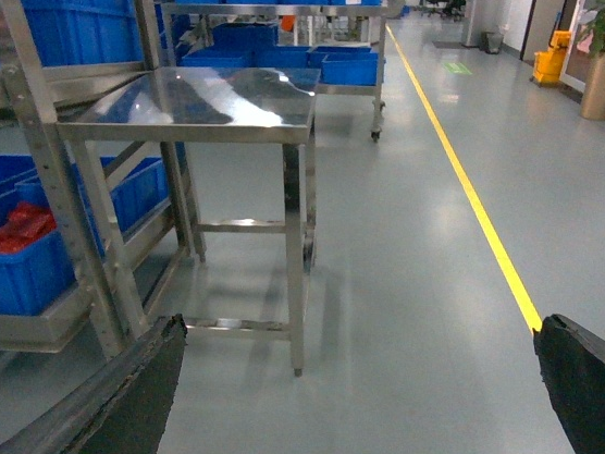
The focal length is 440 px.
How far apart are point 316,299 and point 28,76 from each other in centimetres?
112.3

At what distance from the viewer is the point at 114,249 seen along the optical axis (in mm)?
1132

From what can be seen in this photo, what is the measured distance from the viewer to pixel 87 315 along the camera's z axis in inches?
46.76

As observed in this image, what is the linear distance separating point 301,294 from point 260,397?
357mm

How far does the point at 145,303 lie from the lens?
1.589 m

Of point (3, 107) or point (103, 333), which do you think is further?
point (103, 333)

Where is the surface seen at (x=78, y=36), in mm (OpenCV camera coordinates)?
(-598, -511, 1189)

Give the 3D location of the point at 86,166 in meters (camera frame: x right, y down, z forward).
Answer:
(-0.487, -0.138, 1.002)

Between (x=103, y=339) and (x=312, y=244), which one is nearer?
(x=103, y=339)

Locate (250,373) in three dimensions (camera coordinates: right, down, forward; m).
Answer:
(-0.158, 0.451, 1.341)

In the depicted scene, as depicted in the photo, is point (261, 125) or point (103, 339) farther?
point (103, 339)

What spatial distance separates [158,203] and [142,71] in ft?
1.747

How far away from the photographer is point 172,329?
9.2 centimetres

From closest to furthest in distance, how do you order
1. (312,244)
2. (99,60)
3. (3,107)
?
(3,107) → (99,60) → (312,244)

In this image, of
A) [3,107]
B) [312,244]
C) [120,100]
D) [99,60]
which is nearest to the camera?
[3,107]

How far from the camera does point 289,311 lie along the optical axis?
1.178m

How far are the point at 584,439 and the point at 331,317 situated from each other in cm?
149.7

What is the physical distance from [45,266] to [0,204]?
0.454 metres

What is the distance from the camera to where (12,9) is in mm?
820

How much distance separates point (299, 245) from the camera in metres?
1.066

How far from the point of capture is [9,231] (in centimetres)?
132.3

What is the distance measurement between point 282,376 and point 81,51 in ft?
3.551

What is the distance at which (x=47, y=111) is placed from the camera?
36.45 inches
